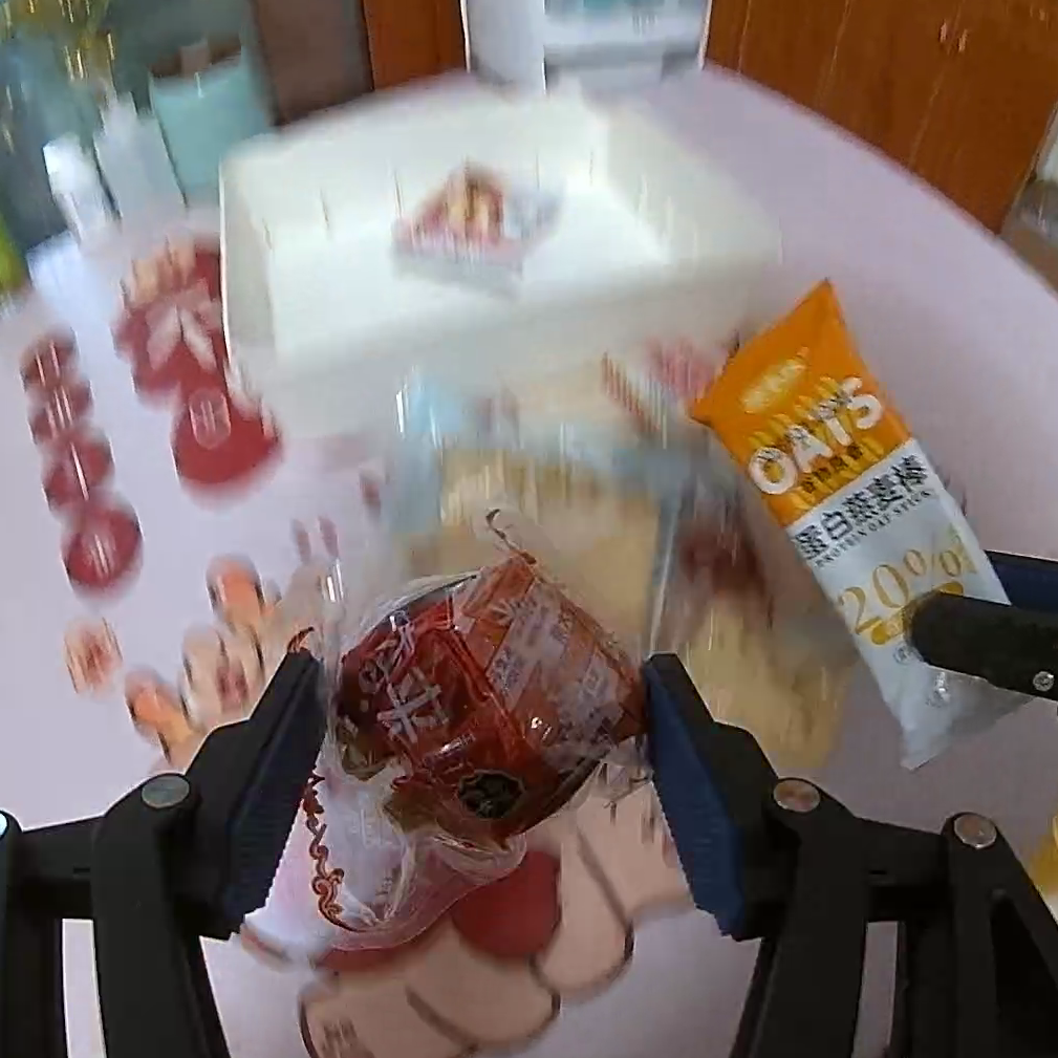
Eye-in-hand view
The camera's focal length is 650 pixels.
Operator: Figure out whether the red-wrapped snack near <490, 686> or the white appliance near <542, 9> is nearer the camera.
1: the red-wrapped snack
2: the white appliance
Robot: 1
Operator: Is the red-wrapped snack near <490, 686>'s width under 4 inches?
1: No
2: Yes
Robot: 2
